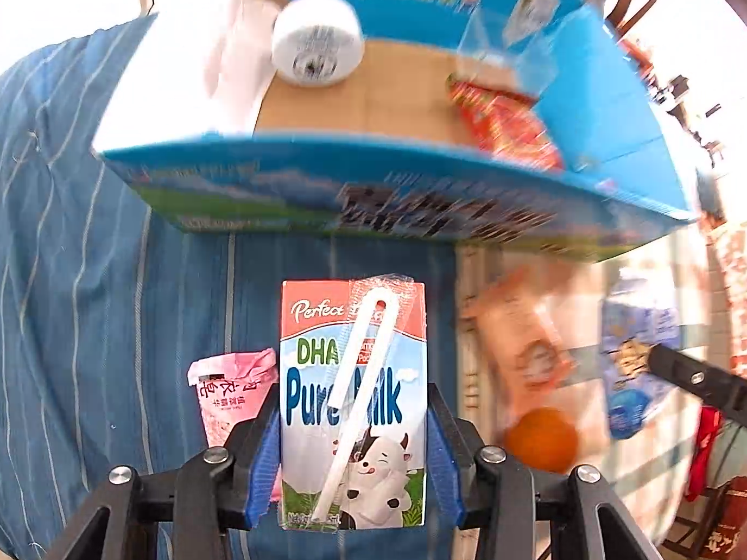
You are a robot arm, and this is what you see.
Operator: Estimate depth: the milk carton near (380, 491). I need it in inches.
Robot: 3.7
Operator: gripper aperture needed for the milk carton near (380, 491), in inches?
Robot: 1.8
